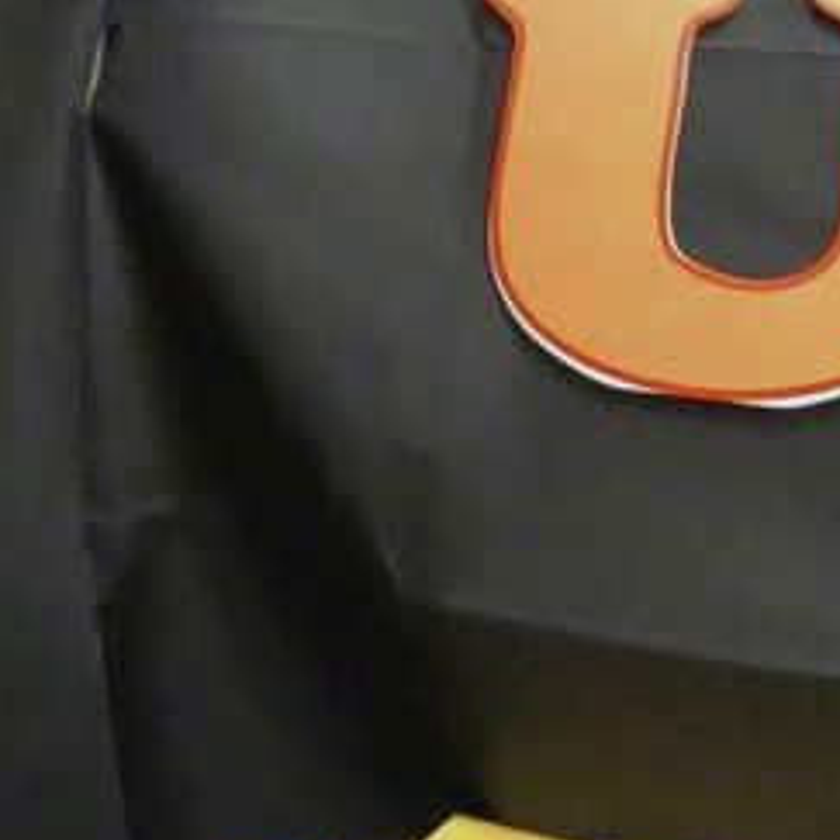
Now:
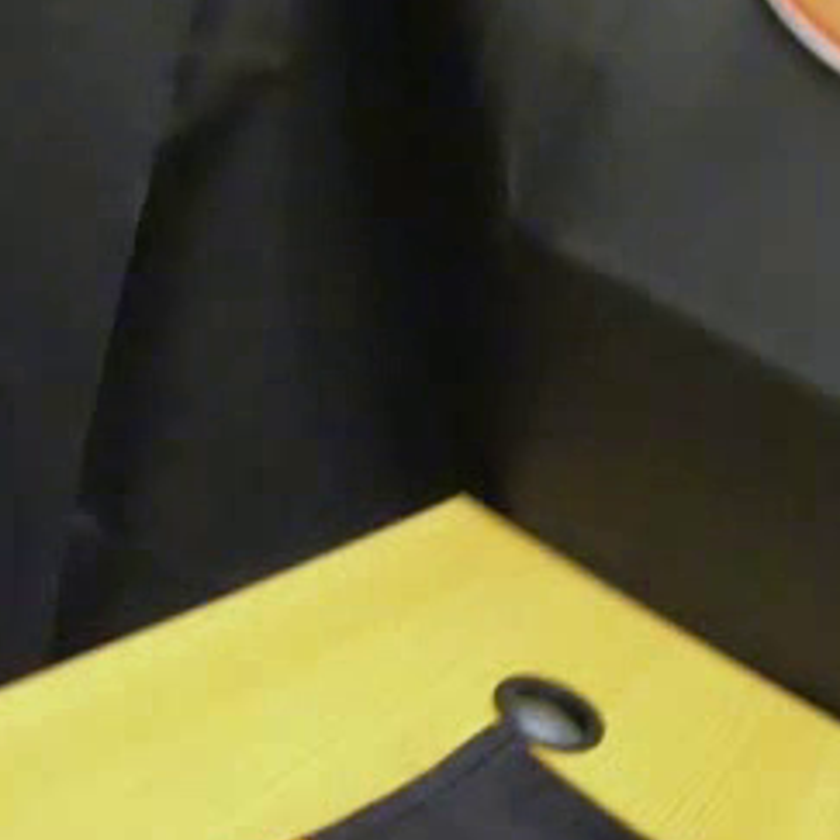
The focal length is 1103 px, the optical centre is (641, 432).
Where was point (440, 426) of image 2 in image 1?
[415, 768]
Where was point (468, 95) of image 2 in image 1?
[327, 493]
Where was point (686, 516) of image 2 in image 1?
[645, 780]
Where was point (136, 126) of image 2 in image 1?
[70, 586]
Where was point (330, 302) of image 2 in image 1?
[288, 688]
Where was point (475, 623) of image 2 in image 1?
out of view
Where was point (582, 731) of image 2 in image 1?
out of view
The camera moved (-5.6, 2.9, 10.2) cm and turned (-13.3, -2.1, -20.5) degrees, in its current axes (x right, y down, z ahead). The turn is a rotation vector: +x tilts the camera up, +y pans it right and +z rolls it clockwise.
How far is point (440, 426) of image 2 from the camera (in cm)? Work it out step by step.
In image 1: (415, 768)
Lens distortion: too large to triangulate
Depth by eye ≈ 65.0 cm
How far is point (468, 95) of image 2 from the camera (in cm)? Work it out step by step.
In image 1: (327, 493)
Lens distortion: too large to triangulate
Depth by eye ≈ 57.2 cm
